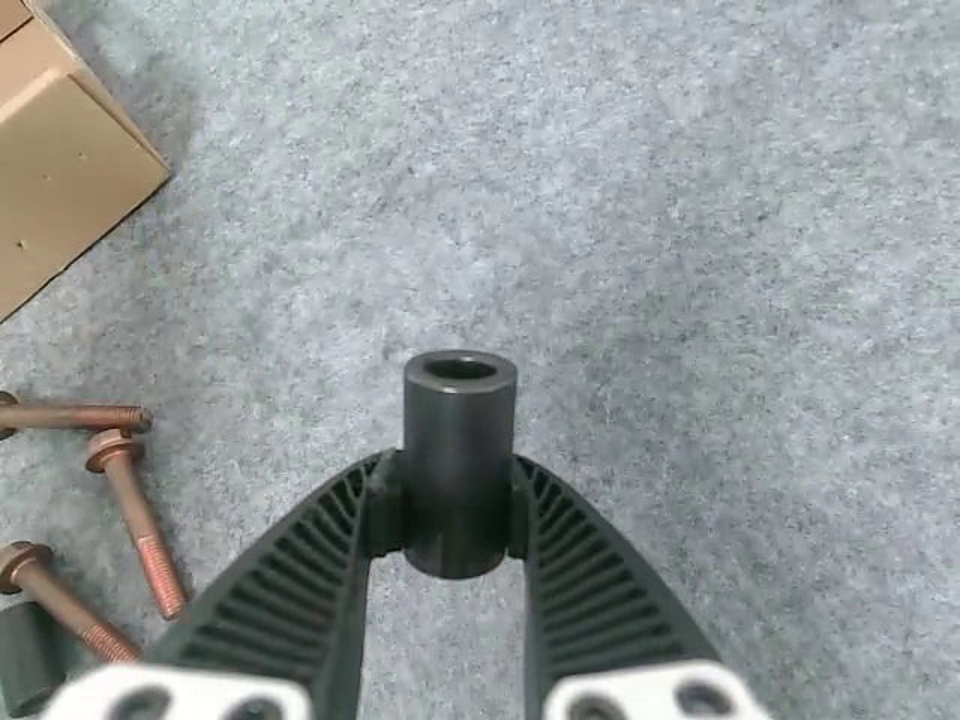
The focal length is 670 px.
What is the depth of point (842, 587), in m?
0.20
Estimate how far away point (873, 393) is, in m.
0.22
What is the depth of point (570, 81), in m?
0.29
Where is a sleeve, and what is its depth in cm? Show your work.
Position in the image: (458, 434)
Edge pixels: (405, 463), (508, 465)
Apparent span = √((508 − 405)² + (465 − 463)²) = 103 px
Physical span ≈ 1.8 cm
Distance = focal length × physical span / apparent span = 670 × 1.8 / 103 = 11.7 cm
